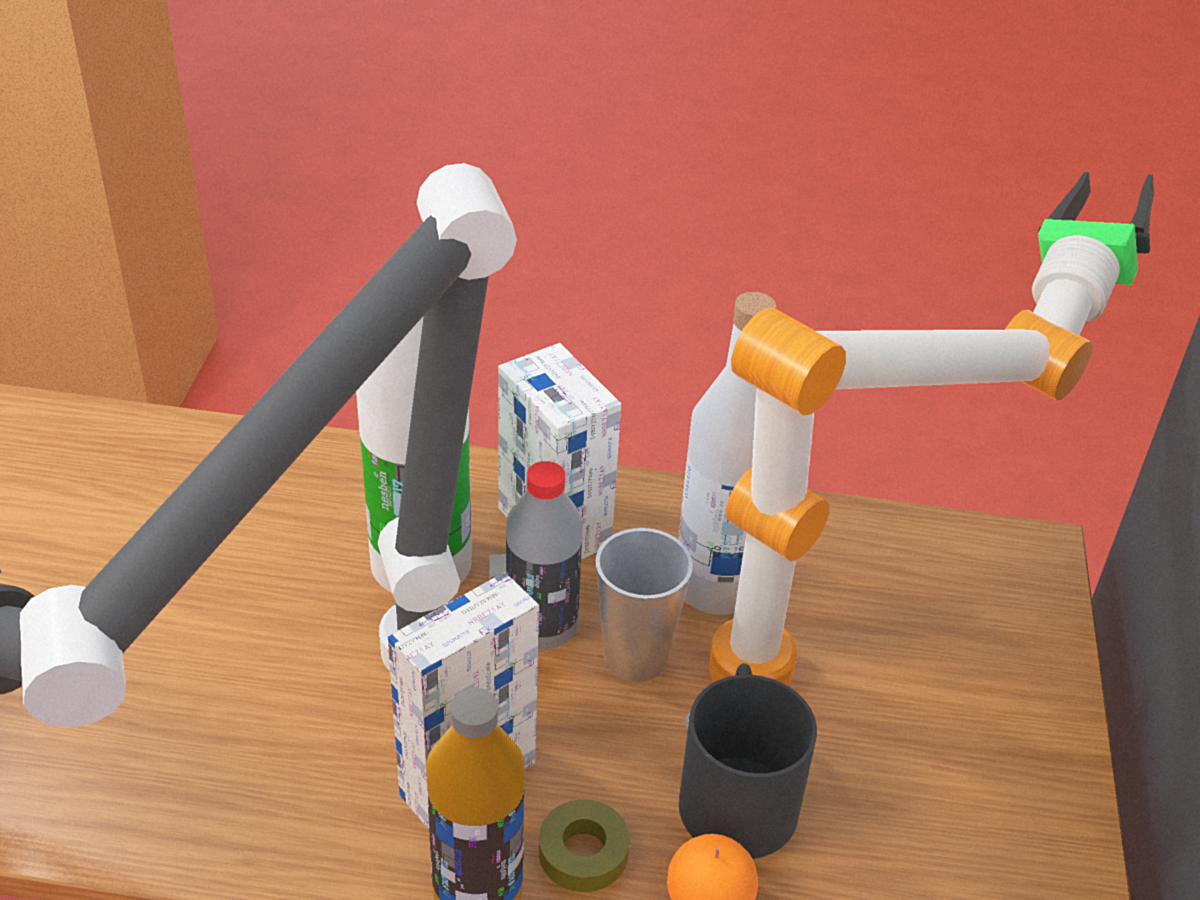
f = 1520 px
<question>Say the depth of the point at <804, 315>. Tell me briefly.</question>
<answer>The point at <804, 315> is at a depth of 299.5 centimeters.</answer>
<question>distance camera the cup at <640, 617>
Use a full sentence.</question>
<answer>Relative to the camera, the cup at <640, 617> sits at a depth of 117.8 centimeters.</answer>
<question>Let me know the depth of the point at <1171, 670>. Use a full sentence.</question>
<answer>The picture puts the point at <1171, 670> at a depth of 120.4 centimeters.</answer>
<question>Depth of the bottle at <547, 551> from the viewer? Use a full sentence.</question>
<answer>In camera coordinates, the bottle at <547, 551> has a depth of 118.8 centimeters.</answer>
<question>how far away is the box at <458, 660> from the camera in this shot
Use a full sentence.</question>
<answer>From the lens, the box at <458, 660> is about 103.0 centimeters away.</answer>
